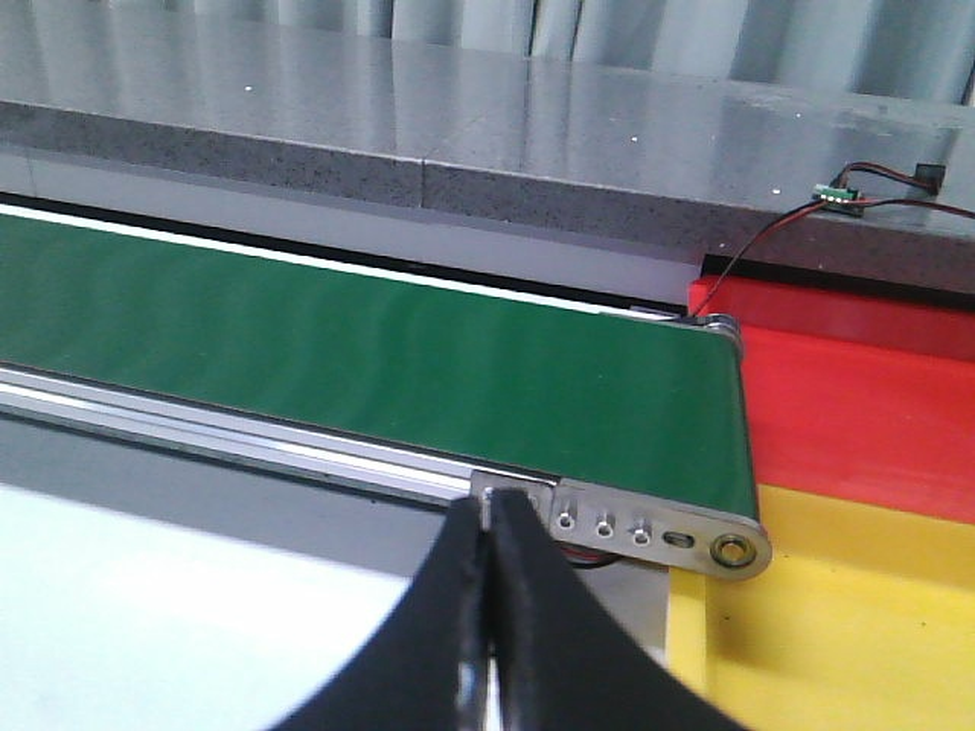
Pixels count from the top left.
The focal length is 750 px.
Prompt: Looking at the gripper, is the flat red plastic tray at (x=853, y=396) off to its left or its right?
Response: right

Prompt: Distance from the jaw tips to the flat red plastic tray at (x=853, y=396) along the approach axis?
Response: about 0.356 m

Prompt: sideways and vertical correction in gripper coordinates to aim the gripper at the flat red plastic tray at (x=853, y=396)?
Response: right by 0.237 m, then down by 0.132 m

